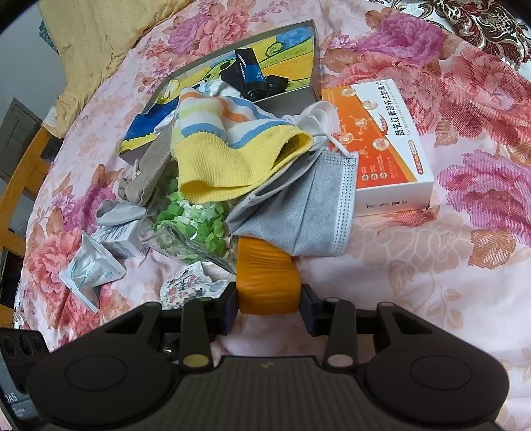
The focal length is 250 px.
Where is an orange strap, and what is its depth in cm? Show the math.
Pixel: (267, 275)
Endpoints: (236, 276), (299, 276)
Size in the image = 299 - 236 = 63 px
Physical size ≈ 3.5 cm
Depth = focal length × physical size / size in the image = 250 × 3.5 / 63 = 13.9 cm
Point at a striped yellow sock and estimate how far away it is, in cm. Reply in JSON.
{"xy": [232, 155], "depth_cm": 15.4}
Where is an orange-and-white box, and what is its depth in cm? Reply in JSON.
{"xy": [381, 146], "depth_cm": 16.5}
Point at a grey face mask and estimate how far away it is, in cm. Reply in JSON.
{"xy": [300, 215], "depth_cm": 16.4}
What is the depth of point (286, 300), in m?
0.13
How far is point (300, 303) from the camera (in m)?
0.13
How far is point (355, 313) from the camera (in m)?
0.09
